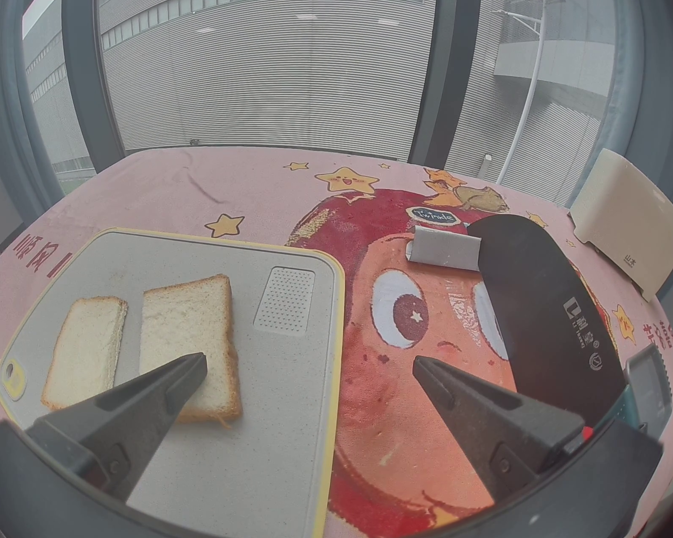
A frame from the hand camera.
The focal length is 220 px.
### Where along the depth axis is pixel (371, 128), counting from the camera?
Roughly 0.659 m.

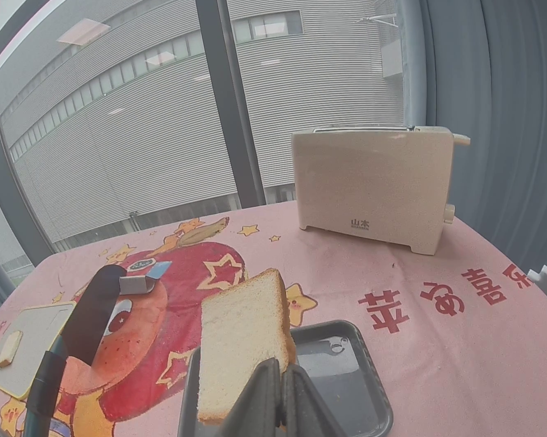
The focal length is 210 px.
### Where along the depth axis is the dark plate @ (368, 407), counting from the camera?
Roughly 0.106 m.

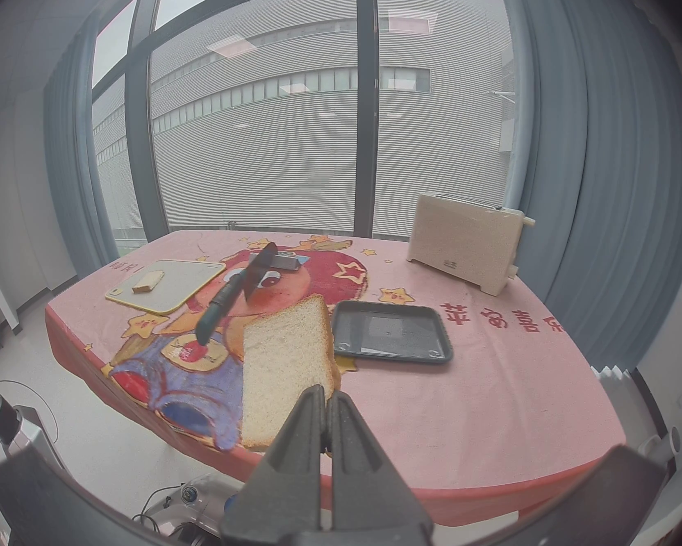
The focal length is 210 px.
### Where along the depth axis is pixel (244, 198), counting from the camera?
Roughly 1.098 m.

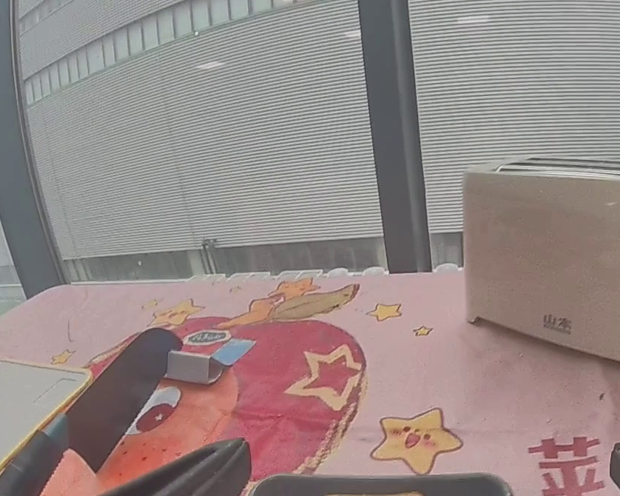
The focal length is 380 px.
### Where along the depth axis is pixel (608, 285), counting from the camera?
Roughly 0.229 m.

